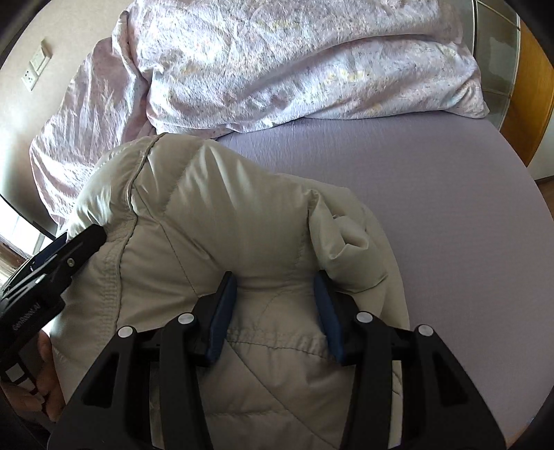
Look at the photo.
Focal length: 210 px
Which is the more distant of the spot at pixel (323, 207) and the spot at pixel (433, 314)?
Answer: The spot at pixel (433, 314).
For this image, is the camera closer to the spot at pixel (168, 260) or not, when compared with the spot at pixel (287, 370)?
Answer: No.
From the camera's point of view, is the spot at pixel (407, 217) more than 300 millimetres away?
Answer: No.
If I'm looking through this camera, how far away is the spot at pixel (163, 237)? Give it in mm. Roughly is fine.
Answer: 107 millimetres.
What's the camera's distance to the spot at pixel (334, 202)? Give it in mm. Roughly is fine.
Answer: 119 millimetres.
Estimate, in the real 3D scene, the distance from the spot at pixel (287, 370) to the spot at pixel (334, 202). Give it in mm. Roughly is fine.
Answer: 92 millimetres.
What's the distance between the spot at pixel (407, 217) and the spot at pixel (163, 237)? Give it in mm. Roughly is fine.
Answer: 198 millimetres.
